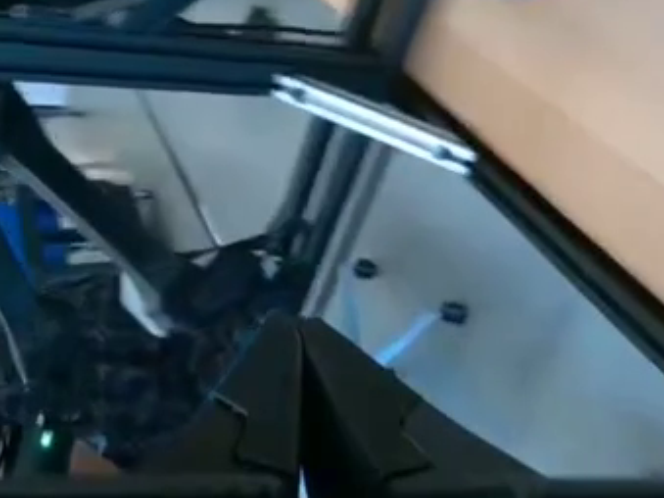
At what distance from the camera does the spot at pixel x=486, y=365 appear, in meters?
about 1.601 meters

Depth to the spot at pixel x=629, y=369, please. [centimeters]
about 130.4 centimeters

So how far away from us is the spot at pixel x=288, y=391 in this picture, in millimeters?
about 77 millimeters

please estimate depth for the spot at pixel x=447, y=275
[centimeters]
about 170.0 centimeters

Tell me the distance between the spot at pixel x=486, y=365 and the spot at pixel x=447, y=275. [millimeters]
about 246 millimeters

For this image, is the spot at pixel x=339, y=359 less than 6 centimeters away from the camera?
no

